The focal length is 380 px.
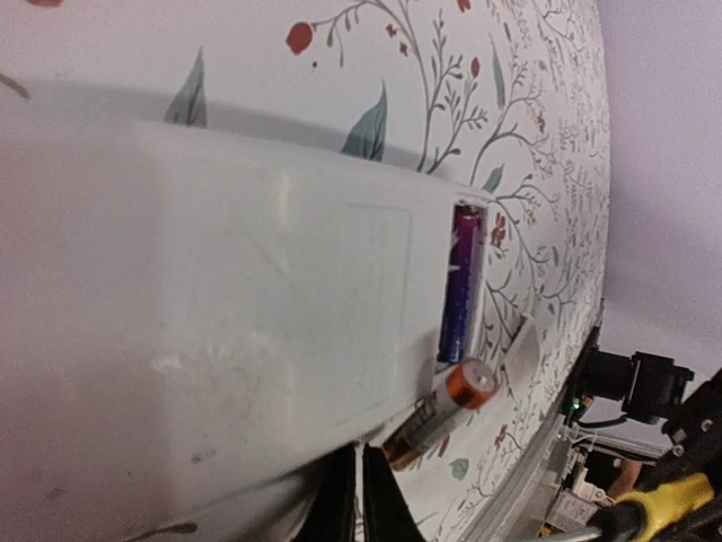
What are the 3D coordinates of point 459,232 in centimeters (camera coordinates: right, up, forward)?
(2.7, 0.9, 10.1)

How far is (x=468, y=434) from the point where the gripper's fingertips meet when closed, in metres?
0.09

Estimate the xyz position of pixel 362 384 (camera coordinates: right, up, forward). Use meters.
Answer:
(0.001, -0.021, 0.067)

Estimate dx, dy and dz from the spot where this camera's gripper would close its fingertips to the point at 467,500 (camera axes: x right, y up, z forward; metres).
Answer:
(0.061, -0.080, 0.090)

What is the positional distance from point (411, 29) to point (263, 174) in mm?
77

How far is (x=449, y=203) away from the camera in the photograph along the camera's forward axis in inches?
3.23

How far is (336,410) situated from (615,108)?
67.8 centimetres

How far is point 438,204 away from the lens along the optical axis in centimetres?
7.8

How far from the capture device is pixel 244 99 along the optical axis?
0.202 ft

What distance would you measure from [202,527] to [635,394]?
0.50 metres

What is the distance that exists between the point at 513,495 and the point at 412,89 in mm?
331

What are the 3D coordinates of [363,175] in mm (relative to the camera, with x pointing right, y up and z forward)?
(1, 15, 60)

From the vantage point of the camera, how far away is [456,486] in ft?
0.54

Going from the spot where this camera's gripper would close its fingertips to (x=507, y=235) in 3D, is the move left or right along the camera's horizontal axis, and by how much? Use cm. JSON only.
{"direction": "right", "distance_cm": 6.5}

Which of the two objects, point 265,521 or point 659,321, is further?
point 659,321

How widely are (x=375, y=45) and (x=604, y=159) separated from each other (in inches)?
19.37

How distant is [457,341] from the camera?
0.355 ft

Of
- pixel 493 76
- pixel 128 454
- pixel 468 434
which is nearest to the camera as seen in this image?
pixel 128 454

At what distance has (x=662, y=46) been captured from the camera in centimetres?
42.9

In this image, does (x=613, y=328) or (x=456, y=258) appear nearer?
(x=456, y=258)

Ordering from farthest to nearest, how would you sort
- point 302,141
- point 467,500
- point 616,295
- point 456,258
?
point 616,295
point 467,500
point 456,258
point 302,141

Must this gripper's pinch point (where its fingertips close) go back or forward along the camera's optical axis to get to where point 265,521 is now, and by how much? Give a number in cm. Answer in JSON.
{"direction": "back", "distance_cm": 1.7}

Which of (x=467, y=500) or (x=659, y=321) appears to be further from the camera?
(x=659, y=321)

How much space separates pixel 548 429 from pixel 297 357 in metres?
0.38

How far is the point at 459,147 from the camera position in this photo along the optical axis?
0.12 meters

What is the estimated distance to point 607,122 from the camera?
0.47 m

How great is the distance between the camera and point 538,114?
0.19 meters
